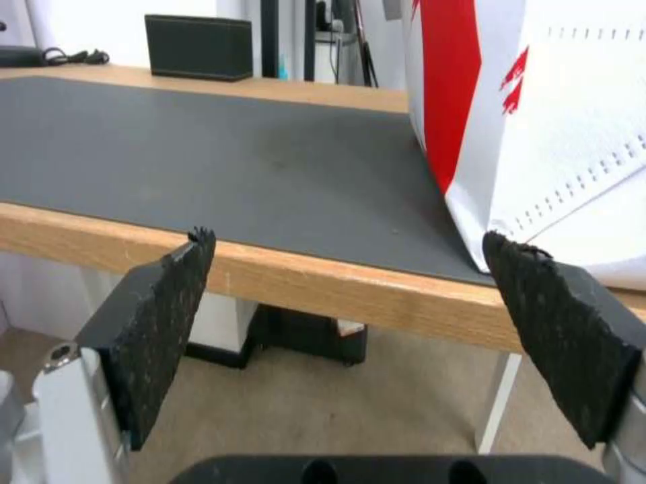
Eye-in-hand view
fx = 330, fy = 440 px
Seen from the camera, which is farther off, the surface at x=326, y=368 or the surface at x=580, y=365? the surface at x=326, y=368
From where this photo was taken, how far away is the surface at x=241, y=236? 239 mm
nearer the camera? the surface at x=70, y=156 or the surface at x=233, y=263 the surface at x=233, y=263
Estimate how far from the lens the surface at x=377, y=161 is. 373 mm
